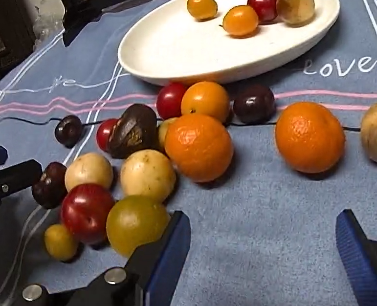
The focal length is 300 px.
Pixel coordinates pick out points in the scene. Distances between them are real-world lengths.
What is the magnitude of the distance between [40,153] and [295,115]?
0.27m

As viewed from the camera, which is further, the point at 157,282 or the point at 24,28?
the point at 24,28

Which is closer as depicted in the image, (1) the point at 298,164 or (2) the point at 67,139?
(1) the point at 298,164

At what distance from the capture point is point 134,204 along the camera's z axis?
0.17m

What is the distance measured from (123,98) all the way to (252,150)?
0.543 feet

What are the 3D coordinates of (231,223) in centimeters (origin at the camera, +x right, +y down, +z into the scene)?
(2.4, 4.2, 17.3)

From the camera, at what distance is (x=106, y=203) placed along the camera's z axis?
18.9 cm

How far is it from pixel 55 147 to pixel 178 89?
6.20 inches

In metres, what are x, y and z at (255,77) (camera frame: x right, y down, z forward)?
(0.058, -0.067, 0.253)

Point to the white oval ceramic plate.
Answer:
(170, 56)

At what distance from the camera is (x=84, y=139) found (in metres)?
0.29

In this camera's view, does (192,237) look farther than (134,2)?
No

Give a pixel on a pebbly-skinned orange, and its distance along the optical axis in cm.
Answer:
[198, 147], 17.8 cm

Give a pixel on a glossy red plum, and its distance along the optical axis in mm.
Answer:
[88, 212], 184 mm

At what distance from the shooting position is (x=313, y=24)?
0.28 meters

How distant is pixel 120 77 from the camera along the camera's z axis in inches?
13.43

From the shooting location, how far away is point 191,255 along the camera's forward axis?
6.60 inches

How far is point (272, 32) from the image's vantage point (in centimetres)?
29.7

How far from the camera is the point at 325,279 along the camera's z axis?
128mm

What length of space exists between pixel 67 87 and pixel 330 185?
0.34 m

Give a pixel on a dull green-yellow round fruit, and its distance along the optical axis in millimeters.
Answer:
[137, 222], 160 millimeters
